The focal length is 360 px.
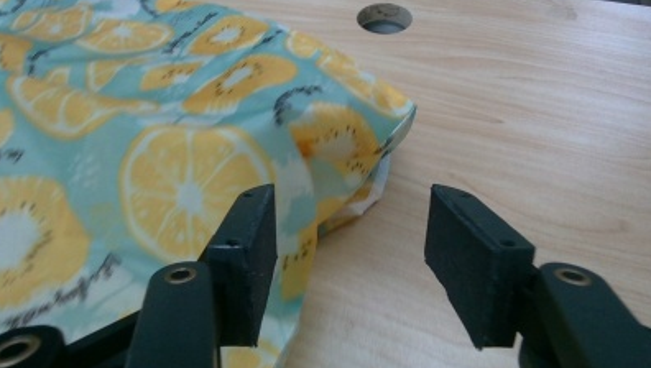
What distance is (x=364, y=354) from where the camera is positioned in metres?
0.169

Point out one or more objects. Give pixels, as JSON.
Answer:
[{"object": "cloth", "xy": [138, 115]}]

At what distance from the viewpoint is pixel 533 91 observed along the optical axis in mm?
263

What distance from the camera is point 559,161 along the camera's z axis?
226 millimetres

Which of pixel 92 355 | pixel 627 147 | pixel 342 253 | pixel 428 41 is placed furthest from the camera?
pixel 428 41

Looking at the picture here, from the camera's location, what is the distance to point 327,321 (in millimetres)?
178

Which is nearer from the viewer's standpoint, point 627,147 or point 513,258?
point 513,258

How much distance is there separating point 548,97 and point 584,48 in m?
0.072

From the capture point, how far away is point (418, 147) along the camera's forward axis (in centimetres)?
23.8

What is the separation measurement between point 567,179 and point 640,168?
4.7 centimetres

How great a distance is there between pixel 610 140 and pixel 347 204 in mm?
181

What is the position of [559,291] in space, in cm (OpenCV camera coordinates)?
(4.1, 1.9, 6.2)

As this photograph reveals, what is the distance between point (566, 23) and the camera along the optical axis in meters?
0.307

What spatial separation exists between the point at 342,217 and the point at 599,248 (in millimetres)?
139

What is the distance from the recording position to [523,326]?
7.1 cm

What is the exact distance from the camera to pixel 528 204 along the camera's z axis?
0.688ft

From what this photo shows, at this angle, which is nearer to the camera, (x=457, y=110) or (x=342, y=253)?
(x=342, y=253)

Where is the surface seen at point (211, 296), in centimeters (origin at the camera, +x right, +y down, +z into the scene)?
(-2.0, 2.0, 6.1)
